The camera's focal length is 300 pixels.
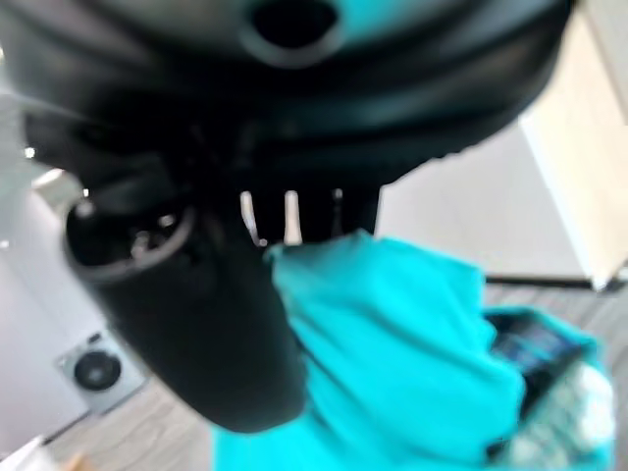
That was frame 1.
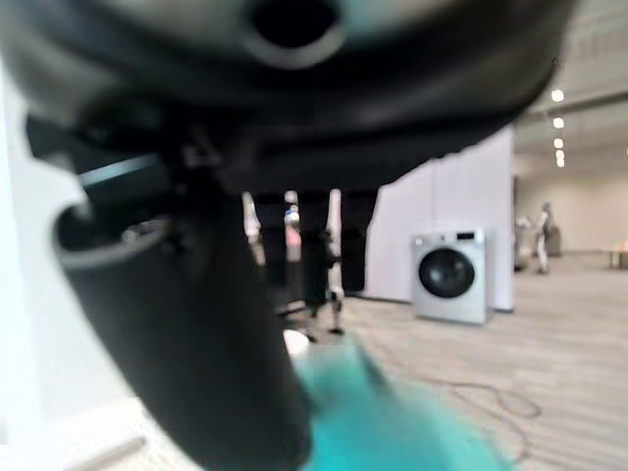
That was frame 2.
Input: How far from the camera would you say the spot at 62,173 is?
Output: roughly 10.7 in
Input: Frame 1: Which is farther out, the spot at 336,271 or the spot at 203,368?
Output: the spot at 336,271
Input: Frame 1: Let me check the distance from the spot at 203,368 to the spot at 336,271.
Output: roughly 2.0 in
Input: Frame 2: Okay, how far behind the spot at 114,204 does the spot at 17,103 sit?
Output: roughly 7.3 in
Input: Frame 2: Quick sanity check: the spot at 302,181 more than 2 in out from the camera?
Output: yes
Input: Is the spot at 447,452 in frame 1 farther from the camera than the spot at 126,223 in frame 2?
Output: yes
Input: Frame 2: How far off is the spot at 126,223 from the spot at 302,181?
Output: roughly 1.5 in
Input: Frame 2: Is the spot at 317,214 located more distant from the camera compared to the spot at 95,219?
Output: yes
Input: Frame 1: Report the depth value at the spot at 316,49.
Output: roughly 1.8 in
